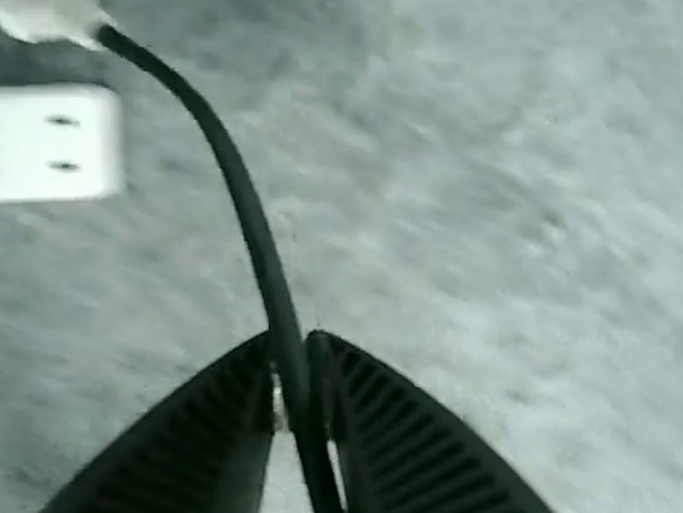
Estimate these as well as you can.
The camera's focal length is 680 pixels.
Estimate the camera's range to the outlet socket located at x=8, y=143.
[A] 37 cm
[B] 18 cm
[C] 9 cm
[D] 76 cm
B
Is the spot at x=677, y=26 more distant from the camera than 50 cm?
[A] Yes
[B] No
B
Is the spot at x=679, y=26 less than 8 cm out from the lens?
[A] No
[B] Yes
A
Does the spot at x=606, y=263 sit beyond the 12 cm mark from the camera?
[A] No
[B] Yes
B
